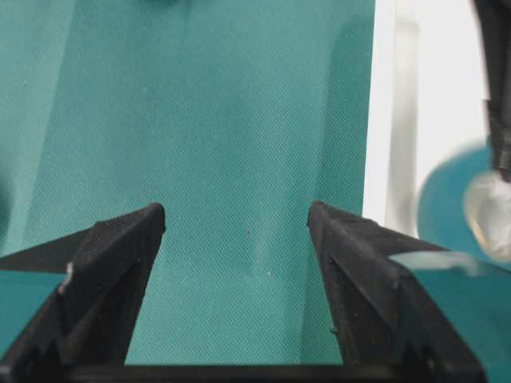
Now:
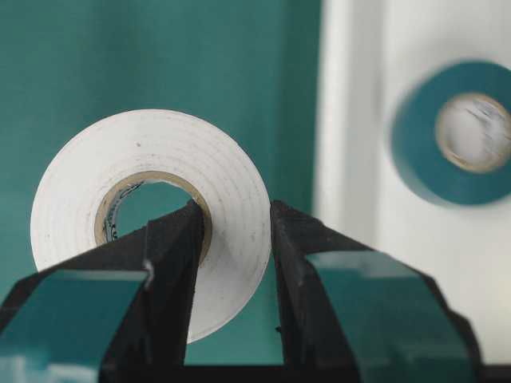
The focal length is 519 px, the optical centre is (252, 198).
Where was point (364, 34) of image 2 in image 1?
[402, 131]
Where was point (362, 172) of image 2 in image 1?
hidden
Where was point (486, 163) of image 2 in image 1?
out of view
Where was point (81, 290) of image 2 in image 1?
on the gripper
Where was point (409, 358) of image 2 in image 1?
on the gripper
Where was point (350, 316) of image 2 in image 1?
on the gripper
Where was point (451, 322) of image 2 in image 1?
on the gripper
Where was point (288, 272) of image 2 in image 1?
on the gripper
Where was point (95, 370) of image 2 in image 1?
on the gripper
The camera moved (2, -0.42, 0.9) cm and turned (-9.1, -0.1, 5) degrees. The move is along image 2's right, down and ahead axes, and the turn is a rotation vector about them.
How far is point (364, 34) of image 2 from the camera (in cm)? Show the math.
In image 1: (402, 131)
Lens distortion: small
With the camera's turn undone = (402, 131) rotated by (9.1, 0.1, -5) degrees = (398, 31)
Parallax in x = 398 - 364 = 34 px
Pixels from centre = 398 - 252 = 146 px
Depth = (focal length * move right - pixels from centre * move ahead) / parallax = (519 * 2 - 146 * 0.9) / 34 = (1038 - 131.4) / 34 = 906.6 / 34 = 26.7 cm
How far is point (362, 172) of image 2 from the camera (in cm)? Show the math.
In image 1: hidden, so can't triangulate
Depth ~ 25.9 cm
